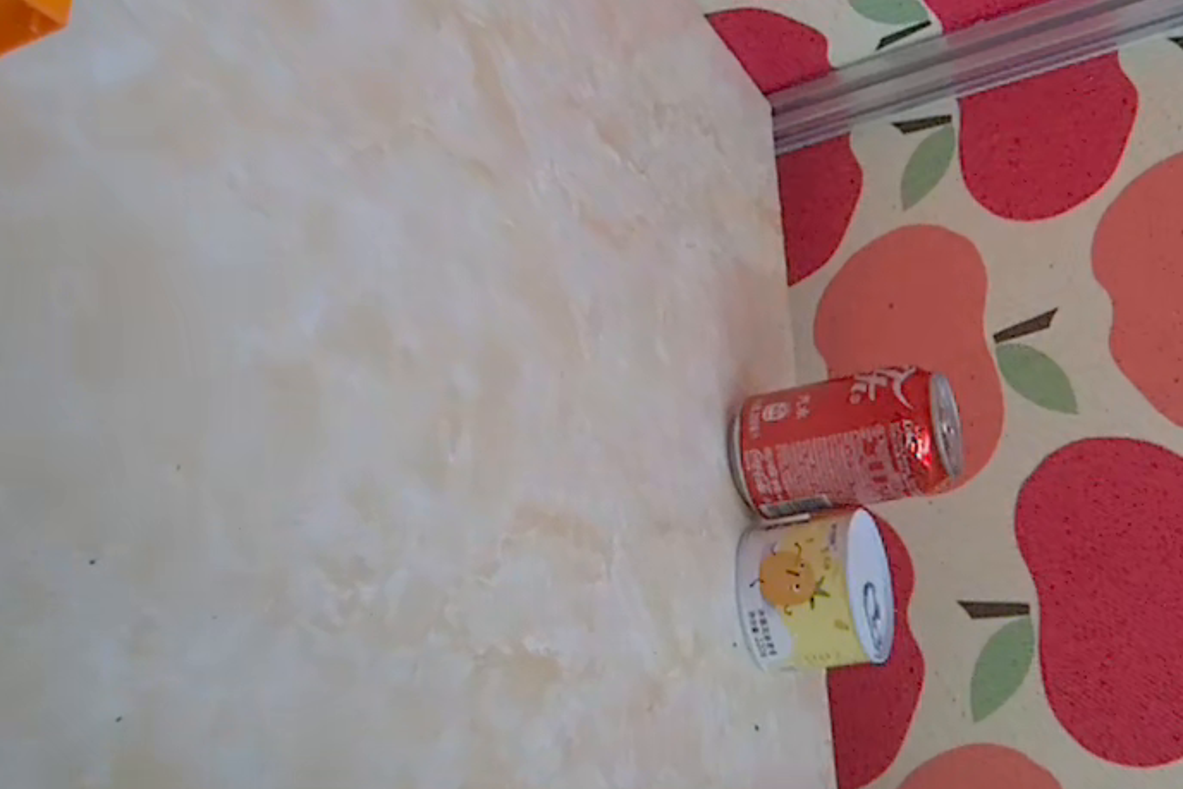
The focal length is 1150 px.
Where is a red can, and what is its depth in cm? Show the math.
Position in the image: (857, 439)
Endpoints: (731, 459), (959, 422)
Size in the image = √((959 − 731)² + (459 − 422)²) = 231 px
True size ≈ 12.2 cm
Depth = focal length × true size ÷ size in the image = 1150 × 12.2 ÷ 231 = 60.7 cm
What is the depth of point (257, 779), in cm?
29.2
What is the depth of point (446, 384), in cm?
40.1
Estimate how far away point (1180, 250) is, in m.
0.772
